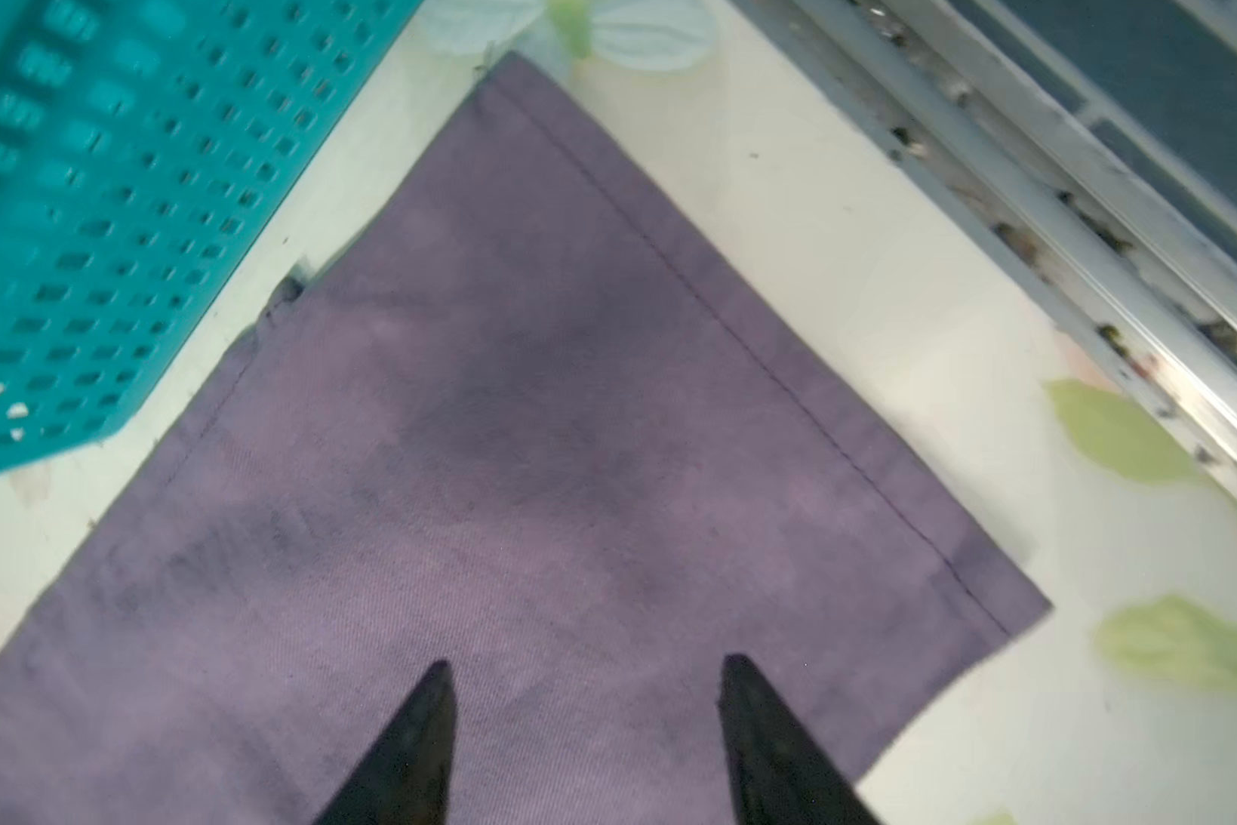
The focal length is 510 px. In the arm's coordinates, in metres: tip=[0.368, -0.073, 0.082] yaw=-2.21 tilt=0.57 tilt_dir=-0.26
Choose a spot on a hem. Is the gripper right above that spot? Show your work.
Hem: pixel (748, 343)
Where the gripper would land: (628, 568)
Gap right in the image ~ 0.038 m
Gap up in the image ~ 0.067 m
Image right, in the arm's axes = (cos(yaw), sin(yaw)) = (cos(-2.21), sin(-2.21)) = (-0.597, -0.803)
Image up, in the arm's axes = (-sin(yaw), cos(yaw)) = (0.803, -0.597)
Move = gap right * image right + gap up * image up = 0.038 * (-0.597, -0.803) + 0.067 * (0.803, -0.597) = (0.031, -0.071) m
New position = tip + move = (0.368, -0.073) + (0.031, -0.071) = (0.399, -0.144) m
Distance to move = sqrt(0.031**2 + (-0.071)**2) = 0.077 m
Lined up (within 0.02 m)? 0.077 >= 0.02, so no
